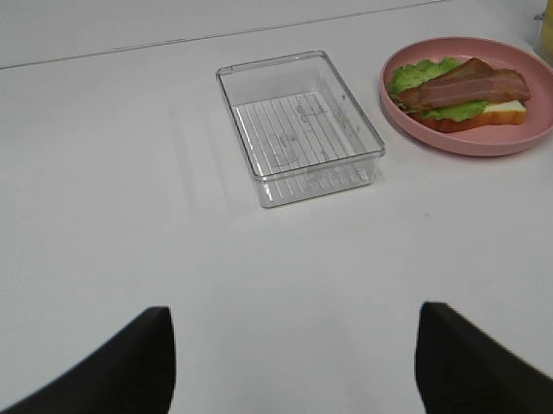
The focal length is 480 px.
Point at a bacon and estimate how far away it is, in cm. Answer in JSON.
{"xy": [473, 82], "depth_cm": 54.7}
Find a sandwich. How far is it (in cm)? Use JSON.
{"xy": [452, 96], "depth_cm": 53.7}
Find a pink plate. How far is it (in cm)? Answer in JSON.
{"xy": [501, 140], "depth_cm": 53.5}
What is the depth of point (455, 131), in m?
0.542
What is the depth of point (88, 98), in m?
0.596
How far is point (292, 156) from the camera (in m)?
0.527
